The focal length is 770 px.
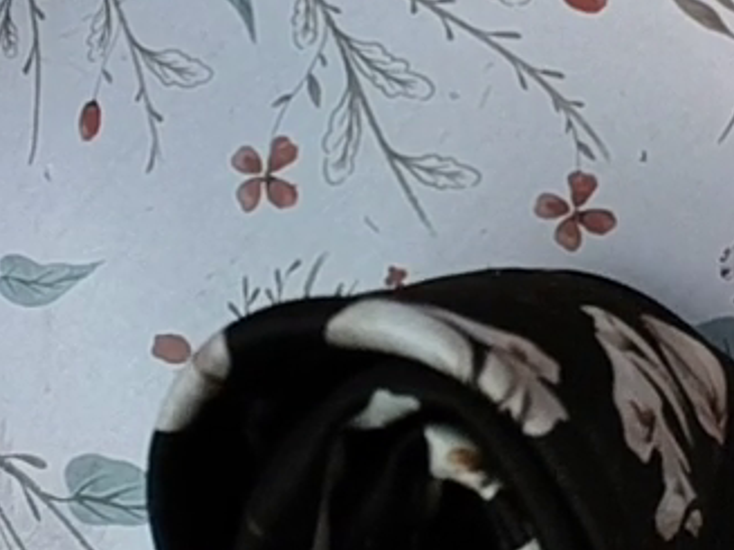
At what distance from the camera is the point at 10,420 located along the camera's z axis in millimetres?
146

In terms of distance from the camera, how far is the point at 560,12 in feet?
0.41

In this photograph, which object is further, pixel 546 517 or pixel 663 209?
pixel 663 209

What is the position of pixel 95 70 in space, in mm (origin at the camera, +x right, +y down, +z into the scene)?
(-57, -41, 148)

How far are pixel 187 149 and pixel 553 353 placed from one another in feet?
0.30

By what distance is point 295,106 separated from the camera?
136 mm

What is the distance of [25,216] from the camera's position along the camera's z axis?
0.489 ft

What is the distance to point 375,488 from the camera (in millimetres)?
71

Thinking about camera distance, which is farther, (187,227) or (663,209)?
(187,227)

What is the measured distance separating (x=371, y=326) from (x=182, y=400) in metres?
0.02

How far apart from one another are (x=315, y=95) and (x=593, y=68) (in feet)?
0.16

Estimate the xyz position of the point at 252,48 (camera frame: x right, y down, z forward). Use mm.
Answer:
(-22, -42, 139)

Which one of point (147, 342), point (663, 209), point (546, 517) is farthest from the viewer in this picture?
point (147, 342)

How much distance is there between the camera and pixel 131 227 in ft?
0.47

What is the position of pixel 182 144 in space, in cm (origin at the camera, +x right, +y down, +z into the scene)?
(-3.5, -2.4, 14.1)

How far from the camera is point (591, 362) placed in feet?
0.25

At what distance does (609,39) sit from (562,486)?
0.290ft

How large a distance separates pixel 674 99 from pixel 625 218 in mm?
22

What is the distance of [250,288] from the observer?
0.14 m

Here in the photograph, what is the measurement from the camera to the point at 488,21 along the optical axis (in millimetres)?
128

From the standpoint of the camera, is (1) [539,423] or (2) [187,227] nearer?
(1) [539,423]

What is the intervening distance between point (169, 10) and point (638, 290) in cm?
10.4

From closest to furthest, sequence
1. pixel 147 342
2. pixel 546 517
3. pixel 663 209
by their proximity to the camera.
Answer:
pixel 546 517, pixel 663 209, pixel 147 342
